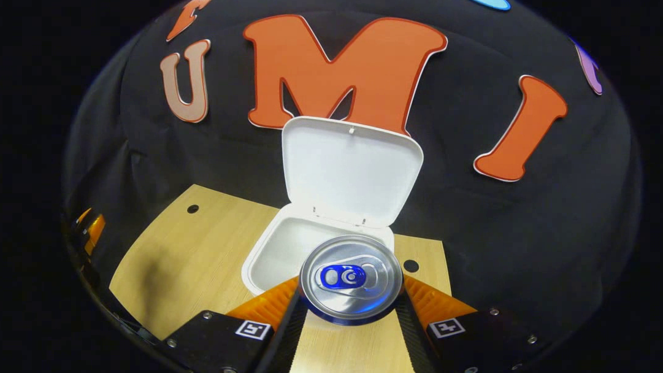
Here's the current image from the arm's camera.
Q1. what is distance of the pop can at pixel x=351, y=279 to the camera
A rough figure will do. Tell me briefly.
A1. Close to 9 cm.

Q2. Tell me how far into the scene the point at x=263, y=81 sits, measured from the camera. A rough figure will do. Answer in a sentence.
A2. The camera is 30 cm from the point at x=263, y=81.

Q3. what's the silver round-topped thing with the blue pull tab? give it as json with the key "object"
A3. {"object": "can"}

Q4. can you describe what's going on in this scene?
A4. a gripper with orange and black fingers is holding a drink can in front of an open white box. the box sits on a light wooden surface, and behind it is a black cloth with big colorful letters on it.

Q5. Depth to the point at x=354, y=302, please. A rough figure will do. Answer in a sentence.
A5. I'd estimate 9 cm.

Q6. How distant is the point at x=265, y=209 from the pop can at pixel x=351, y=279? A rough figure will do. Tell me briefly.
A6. Straight line: 64 cm.

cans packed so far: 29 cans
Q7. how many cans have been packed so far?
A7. 29 cans have been packed so far.

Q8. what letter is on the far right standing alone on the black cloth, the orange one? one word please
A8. i

